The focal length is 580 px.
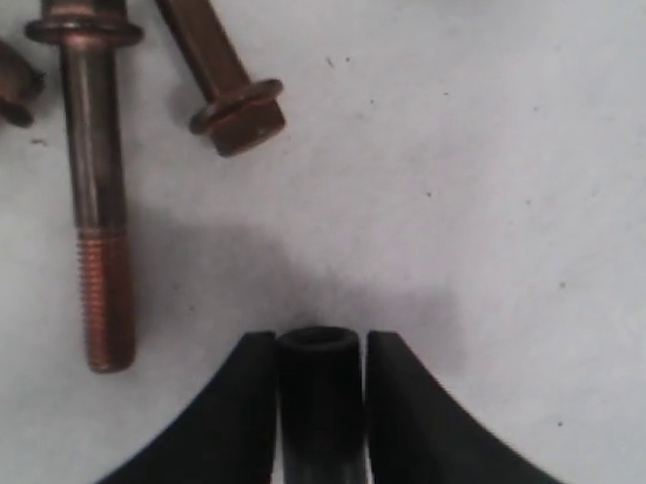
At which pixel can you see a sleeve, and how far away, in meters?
[321,432], 0.105 meters

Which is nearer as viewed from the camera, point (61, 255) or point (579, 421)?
point (61, 255)

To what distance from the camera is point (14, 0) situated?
10.2cm

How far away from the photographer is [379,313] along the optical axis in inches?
4.89

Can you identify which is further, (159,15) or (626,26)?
(626,26)

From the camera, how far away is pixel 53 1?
0.093 m

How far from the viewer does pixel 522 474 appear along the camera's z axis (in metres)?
0.071

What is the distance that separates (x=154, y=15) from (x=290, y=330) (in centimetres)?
6.7

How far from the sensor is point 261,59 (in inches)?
4.46

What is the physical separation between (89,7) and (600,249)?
0.117m

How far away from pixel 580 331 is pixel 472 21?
0.074 m

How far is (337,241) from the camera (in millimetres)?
121

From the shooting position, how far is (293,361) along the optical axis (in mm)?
105

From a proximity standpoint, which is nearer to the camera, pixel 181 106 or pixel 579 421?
pixel 181 106

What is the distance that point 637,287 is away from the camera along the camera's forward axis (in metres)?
0.139

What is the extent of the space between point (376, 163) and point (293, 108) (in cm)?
2.1

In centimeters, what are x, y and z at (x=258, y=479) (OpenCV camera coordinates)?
(-1.0, 3.8, 9.5)

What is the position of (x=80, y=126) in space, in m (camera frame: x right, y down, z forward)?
(-0.042, -0.020, 0.100)
